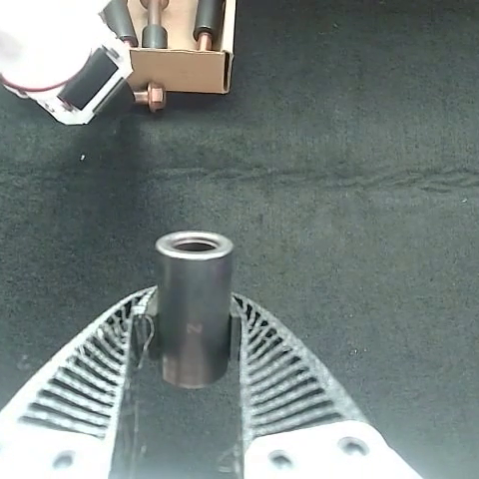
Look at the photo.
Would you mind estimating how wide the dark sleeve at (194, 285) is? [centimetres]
1.9 centimetres
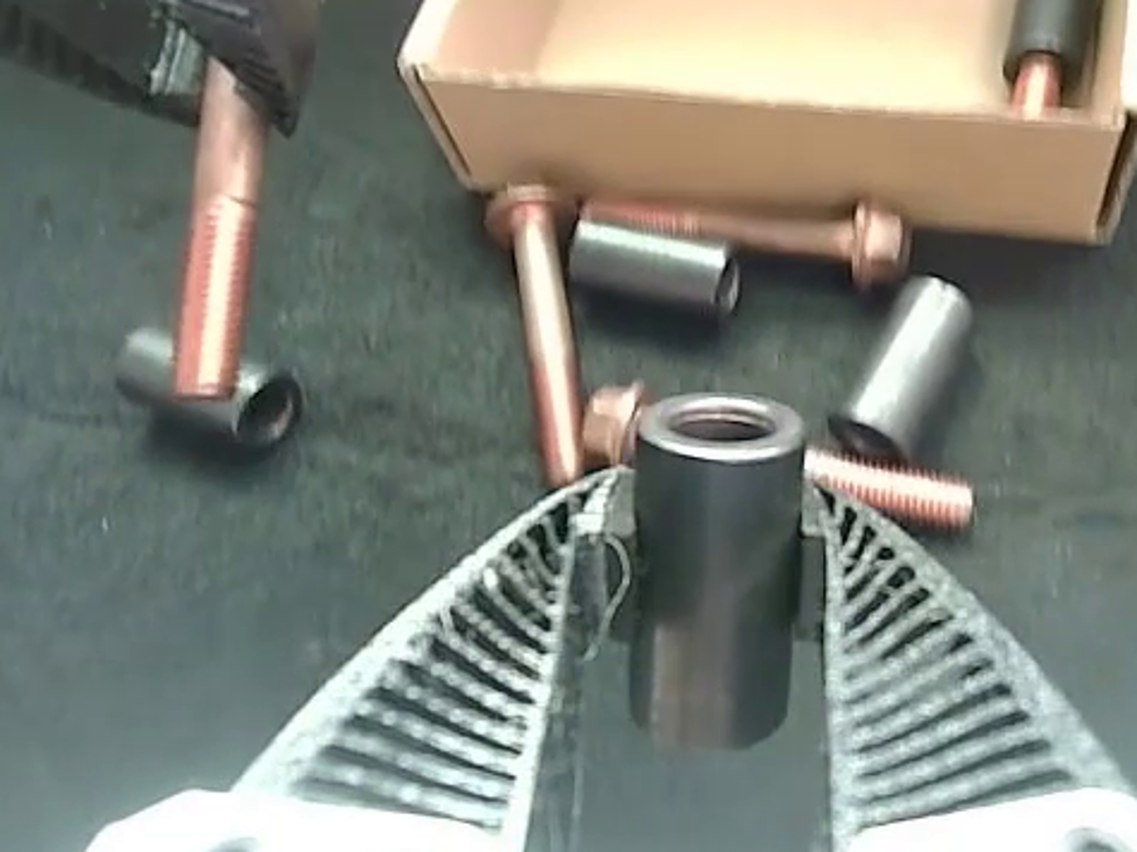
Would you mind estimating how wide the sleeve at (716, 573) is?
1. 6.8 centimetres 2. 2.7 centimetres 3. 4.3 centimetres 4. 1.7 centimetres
4.
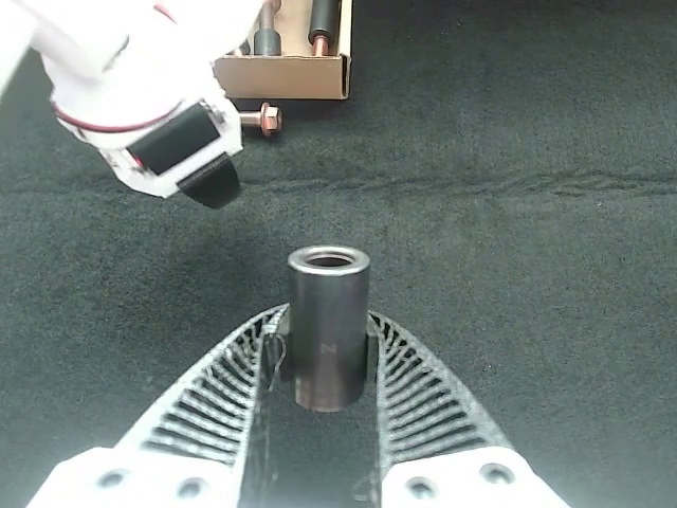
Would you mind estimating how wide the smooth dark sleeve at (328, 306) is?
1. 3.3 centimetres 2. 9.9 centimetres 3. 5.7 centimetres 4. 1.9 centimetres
4.
